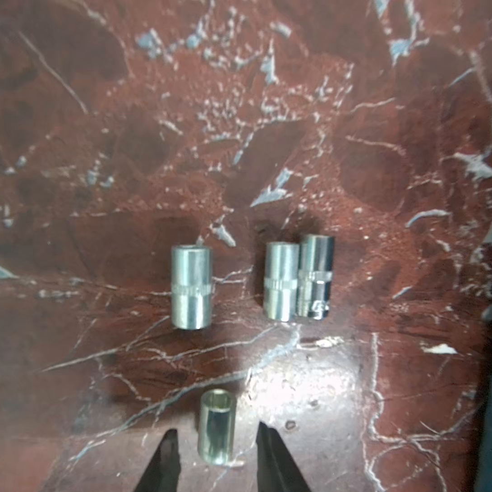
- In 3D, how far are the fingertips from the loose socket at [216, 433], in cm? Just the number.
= 0.6
